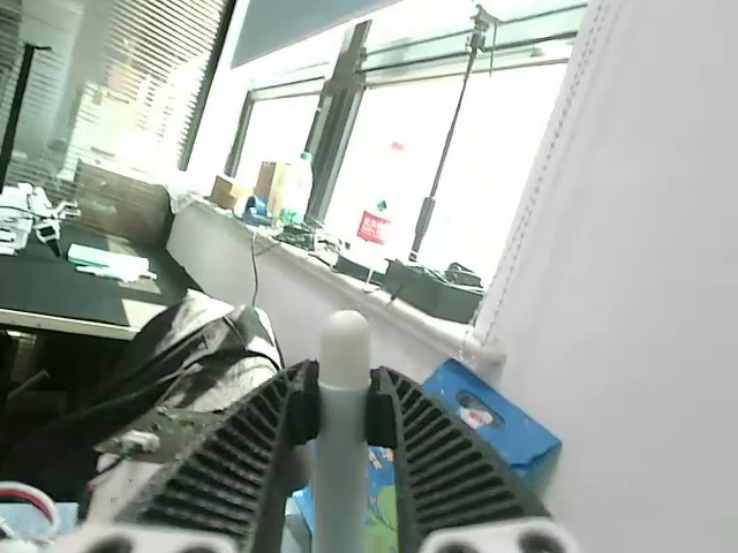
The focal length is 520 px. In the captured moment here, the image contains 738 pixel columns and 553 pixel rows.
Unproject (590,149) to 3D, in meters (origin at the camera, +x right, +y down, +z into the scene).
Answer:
(0.227, -0.138, 0.564)

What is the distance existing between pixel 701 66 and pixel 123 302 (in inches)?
42.20

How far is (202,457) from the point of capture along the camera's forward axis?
0.09 metres

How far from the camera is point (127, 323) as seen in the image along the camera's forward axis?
1.00 m

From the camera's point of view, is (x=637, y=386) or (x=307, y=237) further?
(x=307, y=237)

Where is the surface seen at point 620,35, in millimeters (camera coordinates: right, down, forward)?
(259, -261, 563)

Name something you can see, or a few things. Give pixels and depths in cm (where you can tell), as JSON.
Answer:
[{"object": "white pen", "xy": [344, 345]}, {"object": "red sign", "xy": [373, 227], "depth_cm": 90.8}, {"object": "blue box", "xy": [490, 417], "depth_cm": 56.5}]

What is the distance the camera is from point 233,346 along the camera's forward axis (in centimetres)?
74.9

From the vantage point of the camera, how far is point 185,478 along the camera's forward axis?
0.08 m

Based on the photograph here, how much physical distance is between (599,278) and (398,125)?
2.181 ft

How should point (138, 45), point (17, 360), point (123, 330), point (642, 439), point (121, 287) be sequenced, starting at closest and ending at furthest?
point (642, 439)
point (123, 330)
point (121, 287)
point (17, 360)
point (138, 45)

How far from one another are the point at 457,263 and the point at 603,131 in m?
0.30

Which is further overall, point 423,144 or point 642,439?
point 423,144

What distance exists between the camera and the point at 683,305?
0.46 m

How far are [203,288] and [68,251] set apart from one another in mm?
322

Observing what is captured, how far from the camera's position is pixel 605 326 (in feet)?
1.67

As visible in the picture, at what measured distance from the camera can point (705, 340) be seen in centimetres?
43.7

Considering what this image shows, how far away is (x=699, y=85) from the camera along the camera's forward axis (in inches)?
19.06
